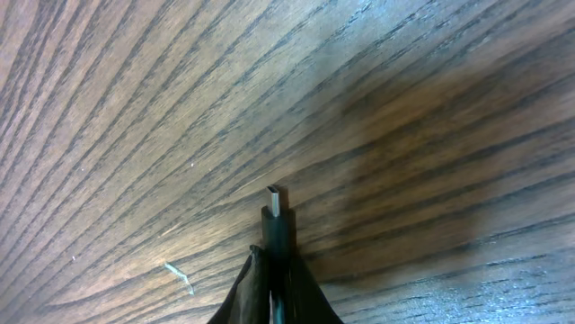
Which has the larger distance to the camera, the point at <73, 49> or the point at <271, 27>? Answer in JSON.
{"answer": "point at <73, 49>"}

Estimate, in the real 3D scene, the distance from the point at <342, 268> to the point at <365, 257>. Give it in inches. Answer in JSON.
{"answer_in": 0.3}

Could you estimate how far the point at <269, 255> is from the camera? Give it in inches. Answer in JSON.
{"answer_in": 3.7}

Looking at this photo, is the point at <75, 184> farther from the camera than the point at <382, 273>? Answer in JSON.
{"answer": true}

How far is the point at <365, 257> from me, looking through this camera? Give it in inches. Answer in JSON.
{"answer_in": 3.5}

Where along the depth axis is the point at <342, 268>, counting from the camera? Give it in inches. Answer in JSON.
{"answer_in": 3.7}

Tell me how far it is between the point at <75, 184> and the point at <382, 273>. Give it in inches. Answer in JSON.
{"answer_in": 5.2}

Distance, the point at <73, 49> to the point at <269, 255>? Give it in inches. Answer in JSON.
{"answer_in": 4.2}

